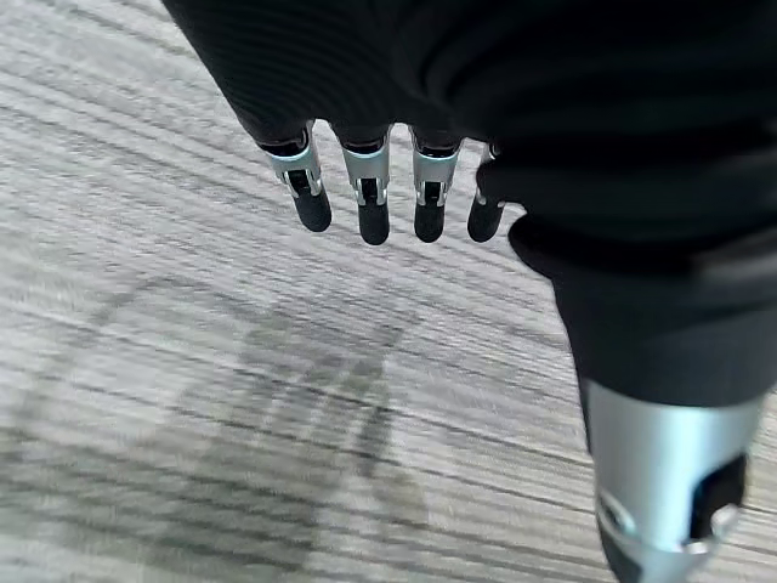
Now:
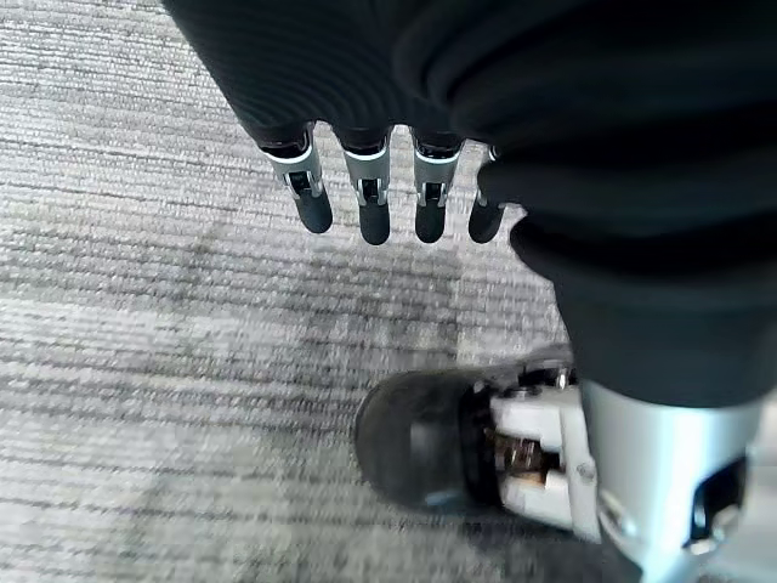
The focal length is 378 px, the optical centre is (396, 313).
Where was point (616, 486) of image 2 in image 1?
on the gripper
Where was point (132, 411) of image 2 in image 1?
out of view
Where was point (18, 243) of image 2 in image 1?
out of view
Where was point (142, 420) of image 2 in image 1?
out of view
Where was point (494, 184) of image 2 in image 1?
on the gripper
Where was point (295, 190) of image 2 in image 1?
on the gripper
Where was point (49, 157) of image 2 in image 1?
out of view
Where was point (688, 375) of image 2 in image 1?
on the gripper
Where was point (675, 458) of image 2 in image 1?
on the gripper
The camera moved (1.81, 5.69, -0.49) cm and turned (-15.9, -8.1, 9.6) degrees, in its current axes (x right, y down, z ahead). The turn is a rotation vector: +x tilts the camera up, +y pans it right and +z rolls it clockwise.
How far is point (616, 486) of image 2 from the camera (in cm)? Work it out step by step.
Match in image 1: it moves with the camera, so can't triangulate
Estimated depth: about 8.0 cm
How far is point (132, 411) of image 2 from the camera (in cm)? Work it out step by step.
Match in image 1: out of view, so can't triangulate
Estimated depth: about 18.5 cm
